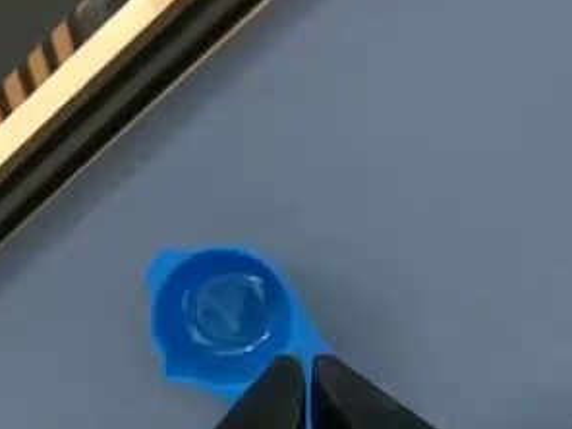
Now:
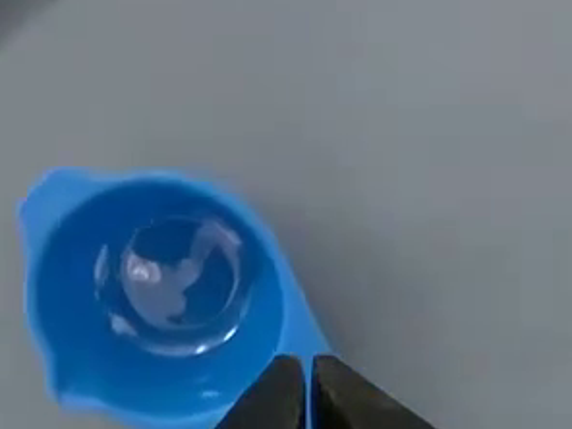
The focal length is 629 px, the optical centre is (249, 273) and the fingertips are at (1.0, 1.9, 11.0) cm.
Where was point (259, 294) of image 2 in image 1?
[279, 313]
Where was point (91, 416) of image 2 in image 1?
[186, 388]
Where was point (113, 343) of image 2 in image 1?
[196, 347]
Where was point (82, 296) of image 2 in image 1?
[179, 320]
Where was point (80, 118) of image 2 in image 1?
[178, 214]
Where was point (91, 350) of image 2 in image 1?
[185, 351]
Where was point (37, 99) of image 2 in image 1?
[153, 205]
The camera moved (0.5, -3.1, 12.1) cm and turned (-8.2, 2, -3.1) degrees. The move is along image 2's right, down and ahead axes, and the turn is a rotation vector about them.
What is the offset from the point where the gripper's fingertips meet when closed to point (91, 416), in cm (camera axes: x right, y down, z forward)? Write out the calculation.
In image 1: (186, 388)
Lens distortion: small
Corrected for the turn = (186, 388) rotated by (8.2, -2, 3.1) degrees = (161, 293)
Disparity in y = 293 − 416 = -123 px
Pixels from centre = 293 − 273 = 20 px
Depth = (focal length × move down − pixels from centre × move ahead) / disparity = (629 × (-3.1) − 20 × 12.1) / (-123) = (-1949.9 − 242) / (-123) = -2191.9 / (-123) = 17.8 cm
Right of the camera = (x − centre x) × depth / focal length = (91 − 249) × 17.8 / 629 = -4.5 cm
Down from the camera = (y − centre y) × depth / focal length = (416 − 273) × 17.8 / 629 = 4.0 cm
Offset = (right, down, depth) − fingertips = (-4.5, 4.0, 17.8) − (1.0, 1.9, 11.0) = (-5.5, 2.1, 6.8) cm
Between the fingers? no
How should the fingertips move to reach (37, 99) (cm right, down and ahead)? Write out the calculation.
In image 1: (153, 205)
Lens distortion: small
Corrected for the turn = (153, 205) rotated by (8.2, -2, 3.1) degrees = (134, 105)
Disparity in x = 134 − 37 = 97 px
Pixels from centre = 134 − 249 = -115 px
Depth = (focal length × move right − pixels from centre × move ahead) / disparity = (629 × 0.5 − (-115) × 12.1) / 97 = (314.5 − (-1391.5)) / 97 = 1706 / 97 = 17.6 cm
Right of the camera = (x − centre x) × depth / focal length = (37 − 249) × 17.6 / 629 = -5.9 cm
Down from the camera = (y − centre y) × depth / focal length = (99 − 273) × 17.6 / 629 = -4.9 cm
Offset = (right, down, depth) − fingertips = (-5.9, -4.9, 17.6) − (1.0, 1.9, 11.0) = (-6.9, -6.8, 6.6) cm
Between the fingers? no
